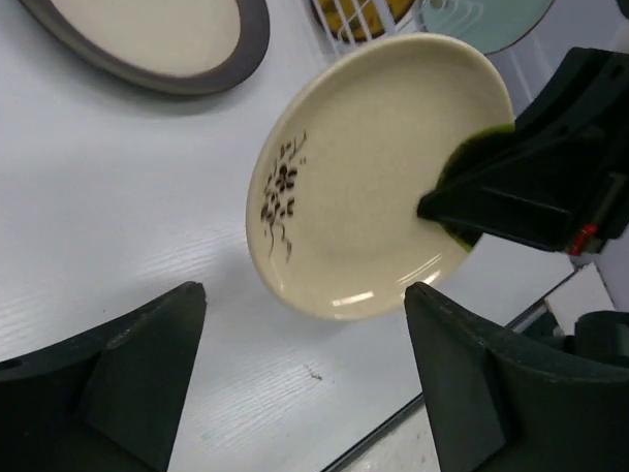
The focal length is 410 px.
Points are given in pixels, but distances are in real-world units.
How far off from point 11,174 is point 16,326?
0.346ft

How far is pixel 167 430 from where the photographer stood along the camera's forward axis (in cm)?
12.3

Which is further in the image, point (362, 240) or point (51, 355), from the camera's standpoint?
point (362, 240)

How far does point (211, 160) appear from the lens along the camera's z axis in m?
0.367

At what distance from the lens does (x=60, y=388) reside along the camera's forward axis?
0.242 feet

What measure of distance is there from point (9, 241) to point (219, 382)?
176 millimetres

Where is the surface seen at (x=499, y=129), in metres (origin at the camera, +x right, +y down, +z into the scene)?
(0.101, -0.058, 0.220)

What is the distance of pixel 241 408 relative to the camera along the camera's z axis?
1.038ft

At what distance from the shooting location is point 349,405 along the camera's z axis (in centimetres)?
36.8

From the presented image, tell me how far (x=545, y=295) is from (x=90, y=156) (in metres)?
0.613

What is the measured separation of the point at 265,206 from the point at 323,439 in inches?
10.07

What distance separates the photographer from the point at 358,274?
22.4 cm

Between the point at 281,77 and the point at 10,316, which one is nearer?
the point at 10,316

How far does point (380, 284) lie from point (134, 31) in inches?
12.15

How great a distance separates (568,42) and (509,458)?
2.518ft

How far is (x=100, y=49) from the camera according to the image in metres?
0.323

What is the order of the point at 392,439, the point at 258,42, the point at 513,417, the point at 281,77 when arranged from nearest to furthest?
the point at 513,417
the point at 392,439
the point at 258,42
the point at 281,77

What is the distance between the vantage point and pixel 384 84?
0.579 ft

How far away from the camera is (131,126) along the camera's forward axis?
337 mm

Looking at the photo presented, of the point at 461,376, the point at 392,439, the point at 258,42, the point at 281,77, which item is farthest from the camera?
the point at 281,77

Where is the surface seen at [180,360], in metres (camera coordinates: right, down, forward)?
(-0.045, 0.042, 0.135)

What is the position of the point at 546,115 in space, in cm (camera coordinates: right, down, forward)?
(12.9, -6.7, 22.1)

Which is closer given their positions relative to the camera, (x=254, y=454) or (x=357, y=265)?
(x=357, y=265)
